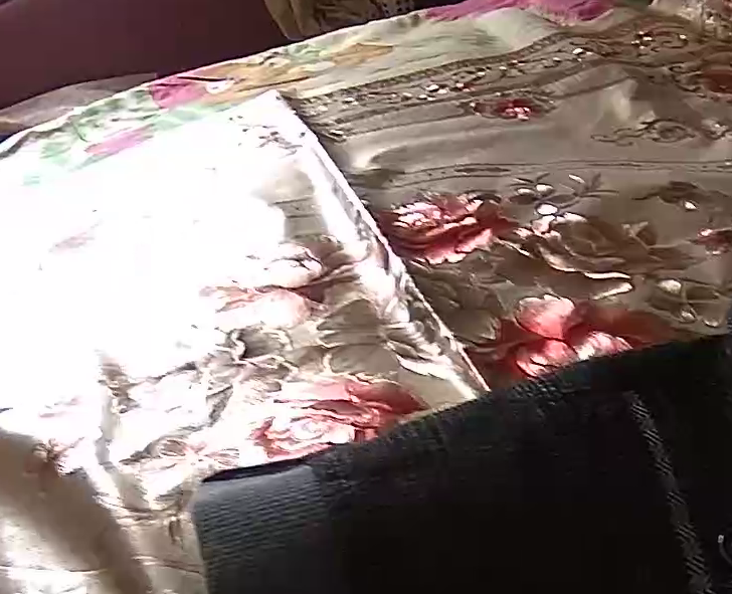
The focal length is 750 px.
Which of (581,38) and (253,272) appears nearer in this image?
(253,272)

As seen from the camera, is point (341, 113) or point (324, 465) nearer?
point (324, 465)

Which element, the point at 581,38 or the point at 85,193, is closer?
the point at 85,193

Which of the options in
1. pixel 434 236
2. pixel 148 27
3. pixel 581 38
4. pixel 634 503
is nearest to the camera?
pixel 634 503

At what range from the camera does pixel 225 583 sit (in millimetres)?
195

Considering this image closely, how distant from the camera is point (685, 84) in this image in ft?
2.452

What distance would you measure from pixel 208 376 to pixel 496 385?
147 millimetres

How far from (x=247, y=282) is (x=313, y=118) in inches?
13.98

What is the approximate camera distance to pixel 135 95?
1134mm

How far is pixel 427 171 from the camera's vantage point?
587 mm

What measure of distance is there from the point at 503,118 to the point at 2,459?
1.787ft

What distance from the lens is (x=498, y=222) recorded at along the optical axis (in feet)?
1.604

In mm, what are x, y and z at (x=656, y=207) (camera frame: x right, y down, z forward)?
(195, -68, 484)

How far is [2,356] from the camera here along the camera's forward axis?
438 mm

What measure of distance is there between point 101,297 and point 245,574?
0.347 m

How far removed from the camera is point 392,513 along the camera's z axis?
0.664 feet

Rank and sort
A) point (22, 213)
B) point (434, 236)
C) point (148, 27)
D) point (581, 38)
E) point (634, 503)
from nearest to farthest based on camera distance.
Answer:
point (634, 503), point (434, 236), point (22, 213), point (581, 38), point (148, 27)

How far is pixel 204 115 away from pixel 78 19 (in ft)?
4.352

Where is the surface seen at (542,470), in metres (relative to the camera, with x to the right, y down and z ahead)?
(0.052, 0.050, 0.210)

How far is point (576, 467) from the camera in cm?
21.1

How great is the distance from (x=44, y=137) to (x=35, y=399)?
0.817 m

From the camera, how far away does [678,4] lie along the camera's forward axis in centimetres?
90.5

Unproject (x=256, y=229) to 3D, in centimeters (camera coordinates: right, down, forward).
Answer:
(-7.8, -5.1, 54.3)
